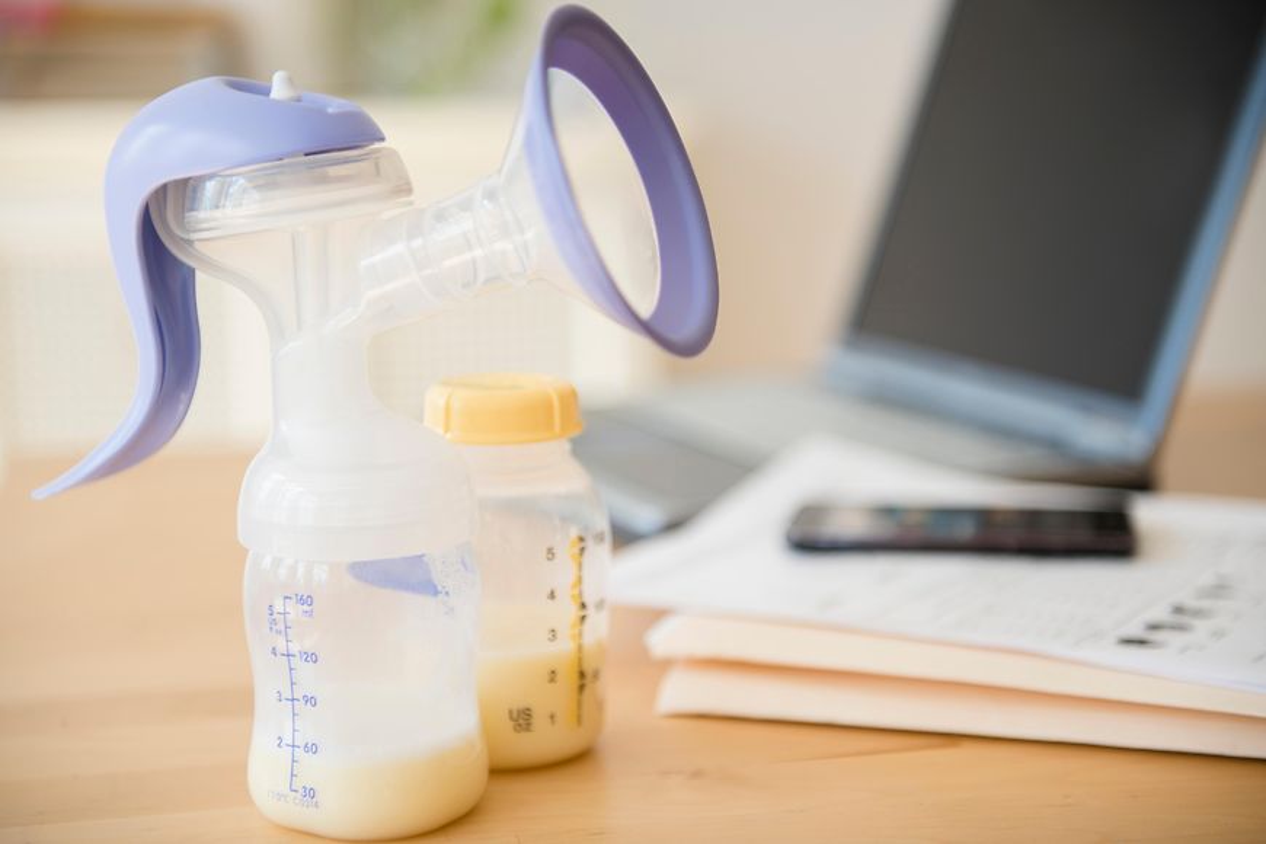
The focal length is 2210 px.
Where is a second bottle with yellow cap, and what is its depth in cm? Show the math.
Location: (531, 563)
Opposite edges: (511, 374), (555, 761)
Apparent size = √((555 - 511)² + (761 - 374)²) = 389 px
Actual size ≈ 12.0 cm
Distance = focal length · actual size / apparent size = 2210 · 12.0 / 389 = 68.2 cm
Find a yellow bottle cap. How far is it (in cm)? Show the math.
Location: (502, 409)
Opposite edges: (427, 408), (579, 409)
Apparent size = √((579 - 427)² + (409 - 408)²) = 152 px
Actual size ≈ 4.6 cm
Distance = focal length · actual size / apparent size = 2210 · 4.6 / 152 = 66.9 cm
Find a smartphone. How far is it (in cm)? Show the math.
Location: (965, 530)
Opposite edges: (787, 530), (1131, 533)
Apparent size = √((1131 - 787)² + (533 - 530)²) = 344 px
Actual size ≈ 12.8 cm
Distance = focal length · actual size / apparent size = 2210 · 12.8 / 344 = 82.2 cm
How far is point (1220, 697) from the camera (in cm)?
67.2
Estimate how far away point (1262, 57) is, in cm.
99.2
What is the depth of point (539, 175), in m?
0.57
